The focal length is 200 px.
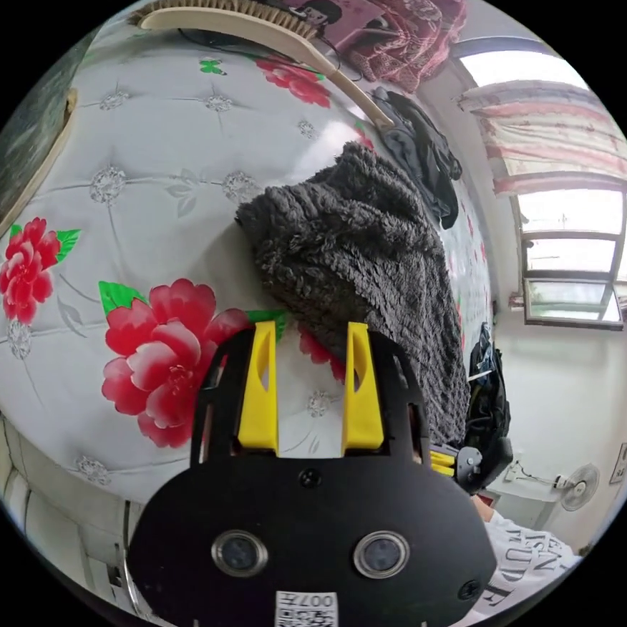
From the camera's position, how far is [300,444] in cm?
19.9

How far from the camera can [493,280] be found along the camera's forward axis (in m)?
1.693

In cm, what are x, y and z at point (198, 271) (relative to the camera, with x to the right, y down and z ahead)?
(-9.2, -3.4, 14.5)

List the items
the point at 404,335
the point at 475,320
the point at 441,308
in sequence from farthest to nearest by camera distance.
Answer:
the point at 475,320
the point at 441,308
the point at 404,335

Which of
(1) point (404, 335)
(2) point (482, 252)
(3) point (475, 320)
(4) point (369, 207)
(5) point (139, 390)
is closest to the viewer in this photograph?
(5) point (139, 390)

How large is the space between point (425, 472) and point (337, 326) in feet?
0.467

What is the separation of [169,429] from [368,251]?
0.230 metres

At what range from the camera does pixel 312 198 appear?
0.143 m

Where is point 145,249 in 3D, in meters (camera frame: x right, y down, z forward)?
(-0.128, -0.050, 0.118)

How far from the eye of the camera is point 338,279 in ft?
0.505

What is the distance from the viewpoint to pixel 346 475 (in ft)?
0.147

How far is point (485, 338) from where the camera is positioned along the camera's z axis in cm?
105.0

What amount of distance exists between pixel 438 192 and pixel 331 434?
1.901ft

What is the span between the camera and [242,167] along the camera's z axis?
16.1 cm

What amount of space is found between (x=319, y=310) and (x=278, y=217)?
8.1 cm

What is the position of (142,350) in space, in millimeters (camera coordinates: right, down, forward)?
(-127, 26, 116)

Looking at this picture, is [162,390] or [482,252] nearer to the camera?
[162,390]

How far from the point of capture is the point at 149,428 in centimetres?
10.8

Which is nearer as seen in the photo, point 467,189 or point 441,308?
point 441,308

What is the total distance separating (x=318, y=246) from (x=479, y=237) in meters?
1.727

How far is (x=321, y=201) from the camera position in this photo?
144mm

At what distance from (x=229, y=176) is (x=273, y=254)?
0.102 metres

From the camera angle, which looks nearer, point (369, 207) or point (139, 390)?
point (139, 390)
